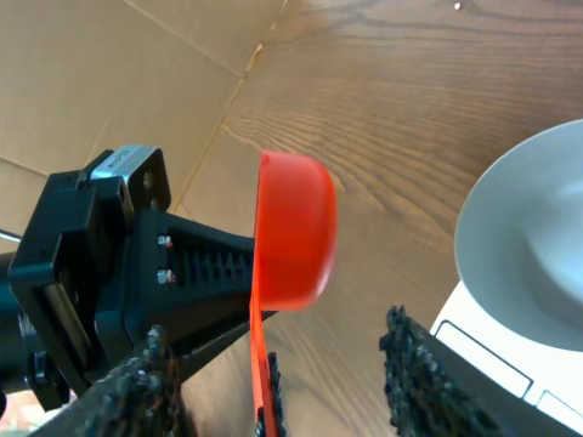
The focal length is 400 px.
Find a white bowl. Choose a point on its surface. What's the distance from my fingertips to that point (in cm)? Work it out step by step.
Where the fingertips would meet: at (265, 361), depth ~ 9.5 cm
White bowl: at (556, 230), depth ~ 23.3 cm
Ahead = object depth - fingertip depth = 23.3 - 9.5 = 13.8 cm
Right of the fingertips ~ 17.4 cm
Down from the fingertips ~ -2.7 cm
Total distance = sqrt(ahead**2 + right**2 + down**2) = sqrt(13.8**2 + 17.4**2 + (-2.7)**2) = 22.4 cm
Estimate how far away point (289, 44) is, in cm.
76.0
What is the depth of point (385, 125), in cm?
45.0
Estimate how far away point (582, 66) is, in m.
0.296
